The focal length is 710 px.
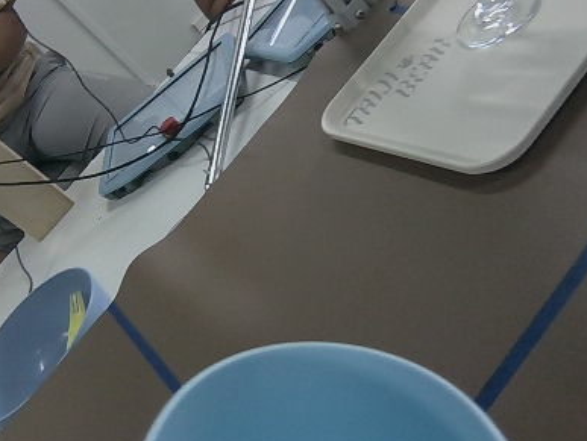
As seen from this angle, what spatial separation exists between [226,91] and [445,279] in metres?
0.63

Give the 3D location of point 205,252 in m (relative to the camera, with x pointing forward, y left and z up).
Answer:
(0.622, 0.078, -0.028)

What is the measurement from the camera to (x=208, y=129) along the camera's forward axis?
104.3cm

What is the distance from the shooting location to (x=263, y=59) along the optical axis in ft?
3.41

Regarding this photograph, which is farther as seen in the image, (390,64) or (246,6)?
(246,6)

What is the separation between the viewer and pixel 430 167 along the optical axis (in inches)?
19.74

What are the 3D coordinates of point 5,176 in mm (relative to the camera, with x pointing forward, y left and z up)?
(1159, 482, 73)

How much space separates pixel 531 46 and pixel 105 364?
430 mm

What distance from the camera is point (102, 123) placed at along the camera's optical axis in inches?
55.78

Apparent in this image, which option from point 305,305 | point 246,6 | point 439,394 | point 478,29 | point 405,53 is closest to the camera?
point 439,394

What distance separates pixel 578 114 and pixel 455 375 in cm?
18.5

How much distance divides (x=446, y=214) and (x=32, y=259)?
0.90 metres

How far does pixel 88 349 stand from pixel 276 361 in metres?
0.49

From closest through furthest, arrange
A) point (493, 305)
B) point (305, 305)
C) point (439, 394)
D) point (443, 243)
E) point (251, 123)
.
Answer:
point (439, 394), point (493, 305), point (443, 243), point (305, 305), point (251, 123)

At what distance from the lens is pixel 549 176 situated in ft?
1.40

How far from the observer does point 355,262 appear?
19.17 inches

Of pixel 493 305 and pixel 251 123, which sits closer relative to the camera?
pixel 493 305

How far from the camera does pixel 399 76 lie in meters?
0.60

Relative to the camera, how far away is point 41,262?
1141mm

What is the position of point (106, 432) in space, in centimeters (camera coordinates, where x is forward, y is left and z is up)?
(54.5, 14.4, -16.4)

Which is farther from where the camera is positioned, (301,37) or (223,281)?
(301,37)

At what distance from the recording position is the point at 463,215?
45.0cm

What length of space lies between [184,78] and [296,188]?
65.2 cm
